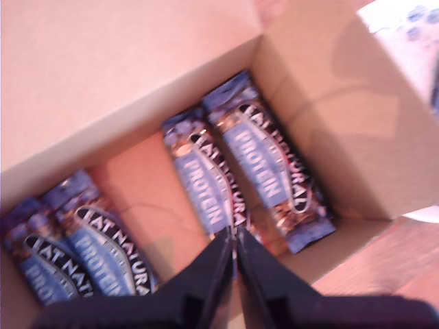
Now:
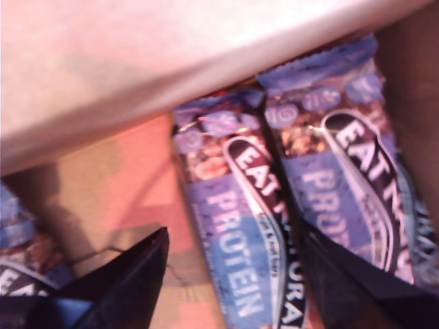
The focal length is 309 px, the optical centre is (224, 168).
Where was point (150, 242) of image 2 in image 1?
on the gripper
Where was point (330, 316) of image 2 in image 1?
on the gripper
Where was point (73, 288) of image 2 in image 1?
on the gripper
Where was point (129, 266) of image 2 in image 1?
on the gripper
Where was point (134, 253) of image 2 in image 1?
on the gripper
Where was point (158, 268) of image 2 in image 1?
on the gripper
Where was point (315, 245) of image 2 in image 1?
on the gripper
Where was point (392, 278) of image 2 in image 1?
on the gripper
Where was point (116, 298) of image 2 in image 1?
on the gripper
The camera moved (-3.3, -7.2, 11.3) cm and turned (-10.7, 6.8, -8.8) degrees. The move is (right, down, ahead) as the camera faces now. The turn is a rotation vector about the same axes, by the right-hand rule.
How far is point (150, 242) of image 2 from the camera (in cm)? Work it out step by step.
Match in image 1: it moves with the camera, so can't triangulate
Estimated depth ≈ 11.4 cm
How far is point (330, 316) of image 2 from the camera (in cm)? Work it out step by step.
Match in image 1: it moves with the camera, so can't triangulate
Estimated depth ≈ 10.3 cm
